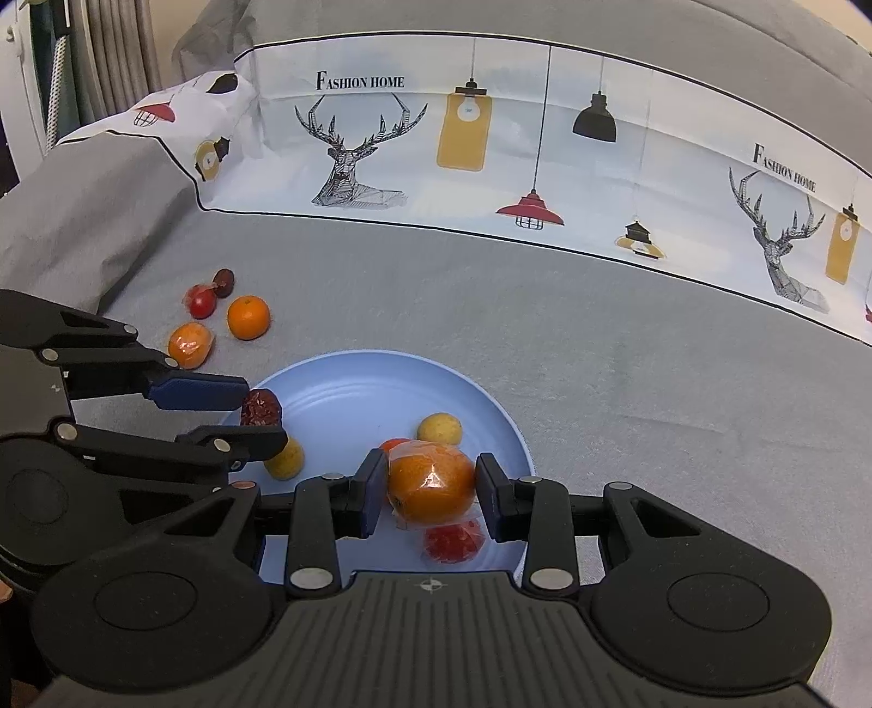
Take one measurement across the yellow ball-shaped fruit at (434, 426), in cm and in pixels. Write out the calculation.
Actual size ≈ 2.7 cm
Edges: (419, 424), (462, 430)
Size in the image = sqrt((462 - 419)^2 + (430 - 424)^2) = 43 px
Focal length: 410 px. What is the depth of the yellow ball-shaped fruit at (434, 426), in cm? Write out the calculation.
Depth = focal length * actual size / size in the image = 410 * 2.7 / 43 = 25.7 cm
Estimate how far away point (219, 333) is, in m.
0.331
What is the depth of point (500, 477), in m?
0.116
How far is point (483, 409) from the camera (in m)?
0.260
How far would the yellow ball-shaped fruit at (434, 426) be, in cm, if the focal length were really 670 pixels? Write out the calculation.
Depth = focal length * actual size / size in the image = 670 * 2.7 / 43 = 42.1 cm
